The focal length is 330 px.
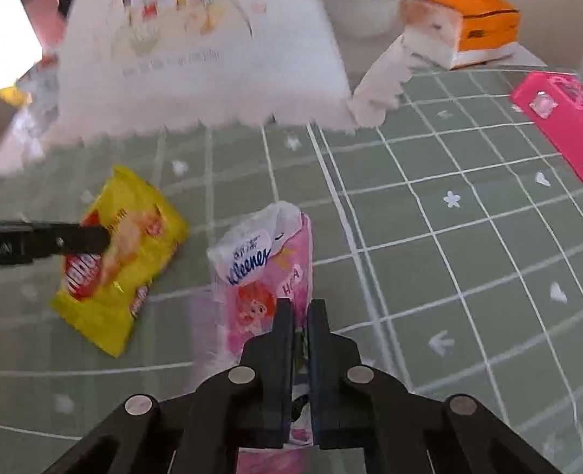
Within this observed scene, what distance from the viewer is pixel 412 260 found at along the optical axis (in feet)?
0.672

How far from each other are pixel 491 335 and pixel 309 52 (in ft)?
0.901

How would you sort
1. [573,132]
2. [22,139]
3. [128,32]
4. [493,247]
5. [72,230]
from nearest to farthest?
1. [72,230]
2. [493,247]
3. [573,132]
4. [128,32]
5. [22,139]

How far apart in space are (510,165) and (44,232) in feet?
1.141

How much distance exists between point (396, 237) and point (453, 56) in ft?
0.838

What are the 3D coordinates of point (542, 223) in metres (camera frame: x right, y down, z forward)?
(0.194, -0.009, 0.205)

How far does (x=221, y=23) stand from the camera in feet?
0.888

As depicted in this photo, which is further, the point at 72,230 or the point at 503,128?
the point at 503,128

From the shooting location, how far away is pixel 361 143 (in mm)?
268

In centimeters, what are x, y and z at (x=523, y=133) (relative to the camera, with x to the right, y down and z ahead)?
(22.9, -10.0, 26.1)

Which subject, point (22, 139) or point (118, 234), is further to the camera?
point (22, 139)

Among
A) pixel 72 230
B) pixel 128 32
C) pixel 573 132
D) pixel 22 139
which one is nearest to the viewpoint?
pixel 72 230

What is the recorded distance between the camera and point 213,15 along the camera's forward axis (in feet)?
0.879

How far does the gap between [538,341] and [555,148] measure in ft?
0.675

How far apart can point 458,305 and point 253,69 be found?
266 millimetres

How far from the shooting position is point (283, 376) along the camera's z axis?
82mm

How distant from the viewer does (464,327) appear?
17.6 centimetres

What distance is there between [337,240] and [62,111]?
1.238 feet

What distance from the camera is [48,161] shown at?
1.056 feet

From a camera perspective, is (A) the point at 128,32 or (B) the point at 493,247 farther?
(A) the point at 128,32

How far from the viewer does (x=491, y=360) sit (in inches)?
6.34

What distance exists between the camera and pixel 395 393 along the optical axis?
71 mm

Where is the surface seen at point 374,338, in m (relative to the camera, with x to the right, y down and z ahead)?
(0.047, 0.058, 0.180)
